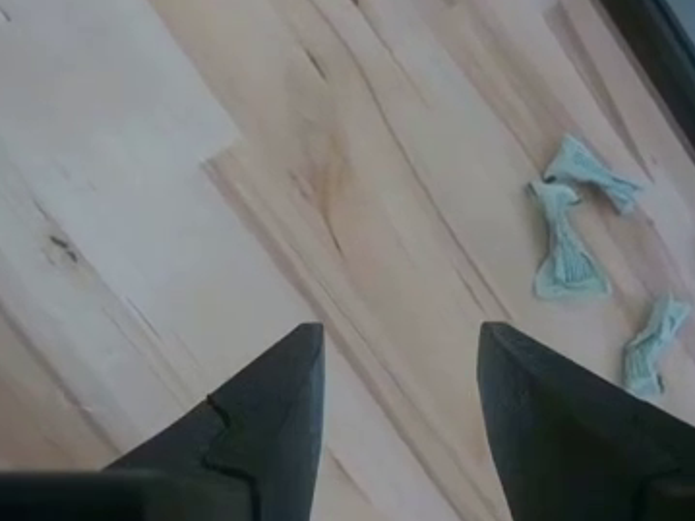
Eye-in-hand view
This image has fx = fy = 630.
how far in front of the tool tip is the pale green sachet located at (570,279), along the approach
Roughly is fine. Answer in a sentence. The approach depth from the fingertips to the pale green sachet located at (570,279) is about 16 cm.
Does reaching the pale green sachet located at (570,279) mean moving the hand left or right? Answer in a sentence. Relative to the gripper, the pale green sachet located at (570,279) is on the right.
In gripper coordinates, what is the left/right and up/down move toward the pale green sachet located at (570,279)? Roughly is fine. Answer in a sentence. Aligning the claw with the pale green sachet located at (570,279) in the tool frame takes 9 cm to the right and 6 cm down.
